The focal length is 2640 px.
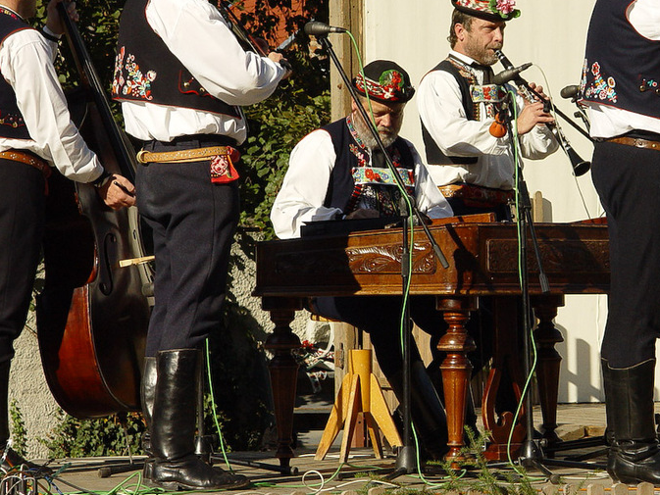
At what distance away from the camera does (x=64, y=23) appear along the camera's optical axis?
10.0m

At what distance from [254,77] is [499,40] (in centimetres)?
334

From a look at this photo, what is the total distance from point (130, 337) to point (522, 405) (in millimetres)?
1463

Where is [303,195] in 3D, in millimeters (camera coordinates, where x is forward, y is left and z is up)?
(10696, 107, 211)

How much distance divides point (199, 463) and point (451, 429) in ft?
3.85

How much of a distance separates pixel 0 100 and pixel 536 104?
74.2 inches

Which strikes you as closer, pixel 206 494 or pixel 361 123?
pixel 206 494

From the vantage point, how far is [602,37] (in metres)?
8.13

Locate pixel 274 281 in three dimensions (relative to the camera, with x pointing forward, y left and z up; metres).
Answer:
(10.21, 0.22, -0.13)

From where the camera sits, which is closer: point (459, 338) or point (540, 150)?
point (459, 338)

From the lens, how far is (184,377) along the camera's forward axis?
8.17 m

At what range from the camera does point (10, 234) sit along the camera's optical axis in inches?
343

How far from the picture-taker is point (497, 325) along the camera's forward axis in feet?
33.6

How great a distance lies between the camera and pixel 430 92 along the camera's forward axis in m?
10.8

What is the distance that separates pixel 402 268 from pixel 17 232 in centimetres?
129

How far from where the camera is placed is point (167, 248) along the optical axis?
27.3 feet

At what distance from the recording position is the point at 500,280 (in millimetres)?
8832

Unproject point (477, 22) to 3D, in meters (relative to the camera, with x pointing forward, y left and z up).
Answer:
(11.10, -0.62, 0.95)

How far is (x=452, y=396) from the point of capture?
29.5ft

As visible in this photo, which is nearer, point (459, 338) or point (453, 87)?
point (459, 338)

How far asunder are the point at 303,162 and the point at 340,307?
2.36 ft
